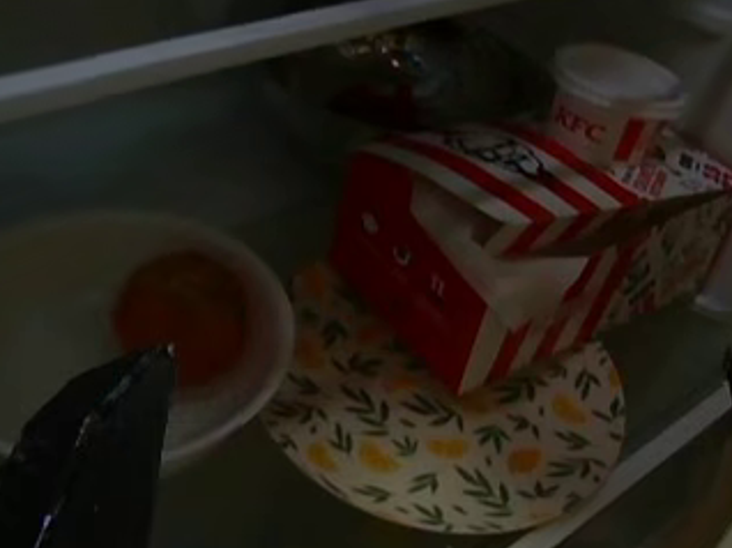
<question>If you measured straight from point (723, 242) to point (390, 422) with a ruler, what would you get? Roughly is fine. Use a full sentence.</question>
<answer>Between point (723, 242) and point (390, 422), the distance is 20 cm.</answer>
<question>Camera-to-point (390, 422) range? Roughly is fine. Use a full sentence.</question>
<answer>The distance from the camera to point (390, 422) comes out to 36 cm.</answer>
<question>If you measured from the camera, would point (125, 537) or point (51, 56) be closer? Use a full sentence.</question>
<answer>Out of point (125, 537) and point (51, 56), closest to the camera is point (125, 537).</answer>
